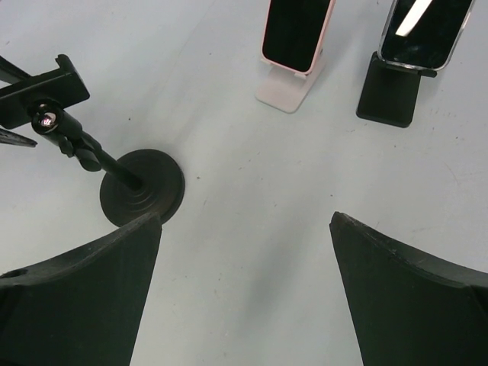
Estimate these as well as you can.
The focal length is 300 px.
Query: To get the black round-based stand seen at x=160, y=194 centred in the shot as soon as possible, should the camera turn left or right?
Result: left
Query: To bring the phone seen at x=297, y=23 within the gripper's grasp, should the gripper travel toward the camera image's right side?
Result: yes
